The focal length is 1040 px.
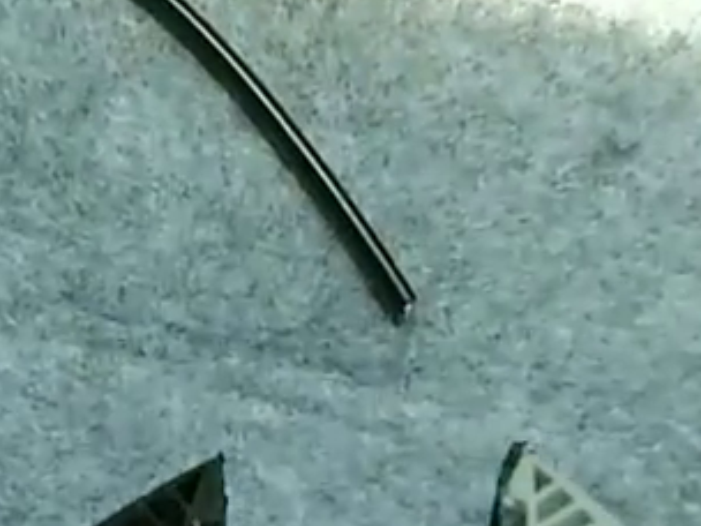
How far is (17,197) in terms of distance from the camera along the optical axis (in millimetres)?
145

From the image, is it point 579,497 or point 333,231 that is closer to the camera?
point 579,497

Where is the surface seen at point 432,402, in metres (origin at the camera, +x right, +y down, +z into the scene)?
(0.011, 0.019, 0.140)

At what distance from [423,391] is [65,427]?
0.050 metres

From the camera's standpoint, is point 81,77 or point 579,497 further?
point 81,77

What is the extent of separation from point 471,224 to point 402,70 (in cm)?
2.3

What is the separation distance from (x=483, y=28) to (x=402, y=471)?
2.35 inches

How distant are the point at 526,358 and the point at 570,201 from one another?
0.021 metres

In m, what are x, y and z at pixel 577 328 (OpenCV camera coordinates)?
(0.030, 0.009, 0.139)

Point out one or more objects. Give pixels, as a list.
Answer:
- loose black cable (231, 56)

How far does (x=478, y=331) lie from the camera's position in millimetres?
140

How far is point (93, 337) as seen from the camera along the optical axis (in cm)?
14.4

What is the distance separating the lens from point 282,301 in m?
0.142

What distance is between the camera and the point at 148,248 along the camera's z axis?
14.3 centimetres

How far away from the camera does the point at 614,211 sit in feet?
0.458

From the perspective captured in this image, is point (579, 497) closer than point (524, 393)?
Yes

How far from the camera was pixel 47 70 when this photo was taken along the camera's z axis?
14.5cm

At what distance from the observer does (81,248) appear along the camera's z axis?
0.472 feet
